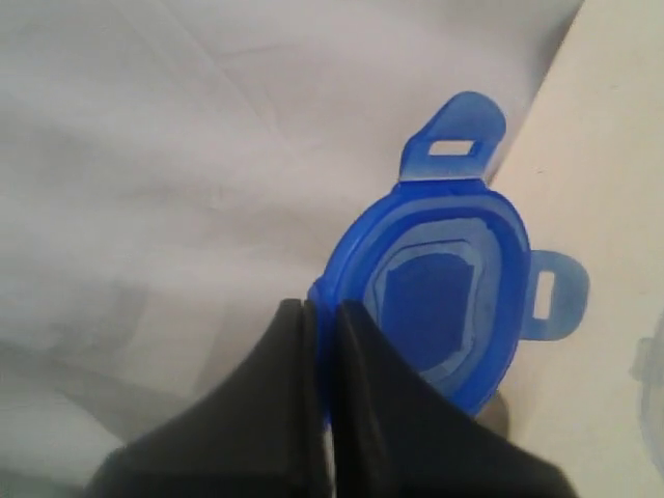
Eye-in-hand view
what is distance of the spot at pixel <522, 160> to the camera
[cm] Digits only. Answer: 52.0
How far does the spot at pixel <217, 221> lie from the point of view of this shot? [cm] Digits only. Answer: 48.6
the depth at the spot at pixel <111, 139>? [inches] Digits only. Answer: 17.5
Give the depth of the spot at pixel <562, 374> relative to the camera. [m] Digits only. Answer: 0.402
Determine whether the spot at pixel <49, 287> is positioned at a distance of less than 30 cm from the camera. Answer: no
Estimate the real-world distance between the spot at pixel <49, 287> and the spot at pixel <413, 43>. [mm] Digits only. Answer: 402
